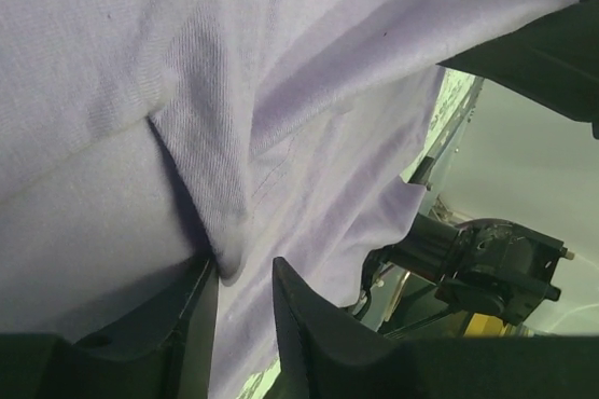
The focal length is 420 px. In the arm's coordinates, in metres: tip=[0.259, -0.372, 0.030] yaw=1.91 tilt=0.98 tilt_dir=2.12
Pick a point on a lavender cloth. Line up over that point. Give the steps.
Lavender cloth: at (279, 69)
Where the gripper would land: (238, 262)
Error right in the image: about 0.035 m
Error up in the image: about 0.057 m
Image right, in the arm's axes = (cos(yaw), sin(yaw)) = (cos(1.91), sin(1.91)) = (-0.333, 0.943)
Image up, in the arm's axes = (-sin(yaw), cos(yaw)) = (-0.943, -0.333)
Move = error right * image right + error up * image up = 0.035 * (-0.333, 0.943) + 0.057 * (-0.943, -0.333) = (-0.065, 0.014) m
Target = tip + move = (0.259, -0.372) + (-0.065, 0.014) = (0.194, -0.358) m
Length of the move = sqrt((-0.065)^2 + 0.014^2) = 0.066 m
Already lined up (within 0.02 m)? 0.066 >= 0.02, so no
